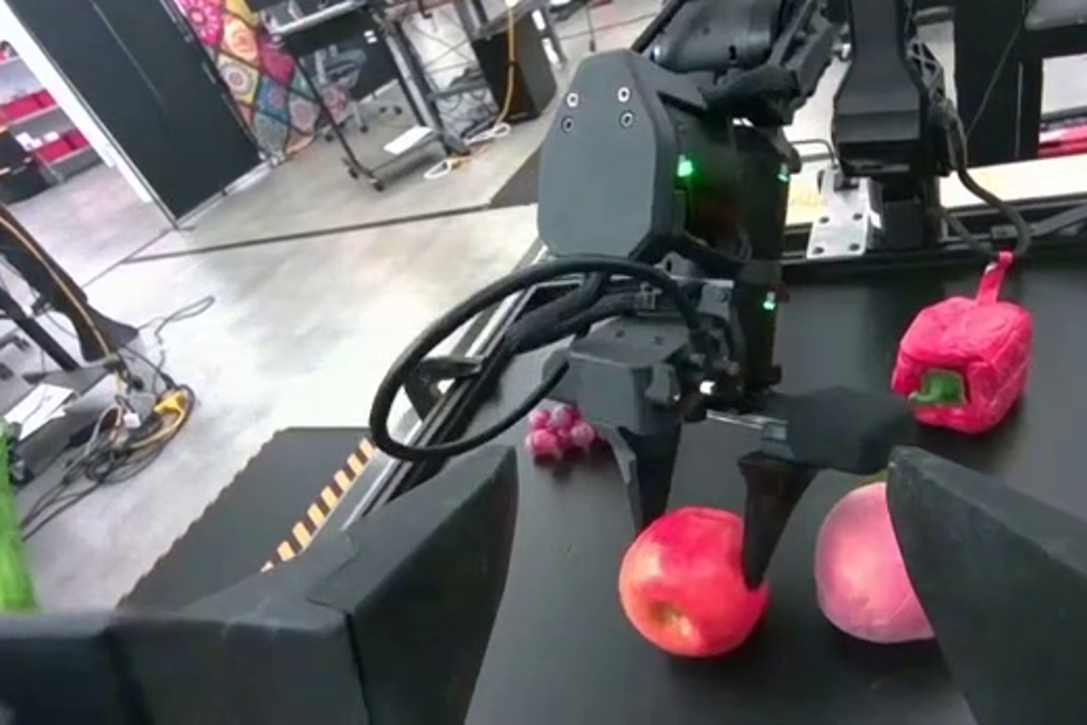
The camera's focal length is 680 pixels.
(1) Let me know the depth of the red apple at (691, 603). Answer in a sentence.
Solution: The range from the camera to the red apple at (691, 603) is 0.332 m.
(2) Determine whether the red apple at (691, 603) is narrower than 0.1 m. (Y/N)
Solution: Y
